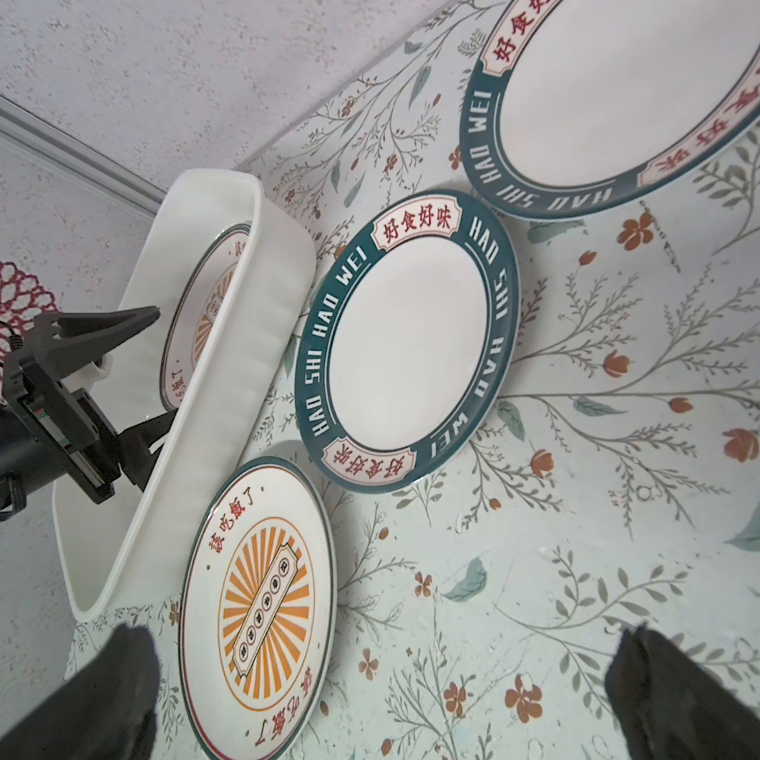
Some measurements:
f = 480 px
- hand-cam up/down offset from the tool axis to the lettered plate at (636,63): up 114mm
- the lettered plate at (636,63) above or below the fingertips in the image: above
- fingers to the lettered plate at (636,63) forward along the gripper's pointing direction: 219mm
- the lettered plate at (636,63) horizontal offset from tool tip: right 124mm
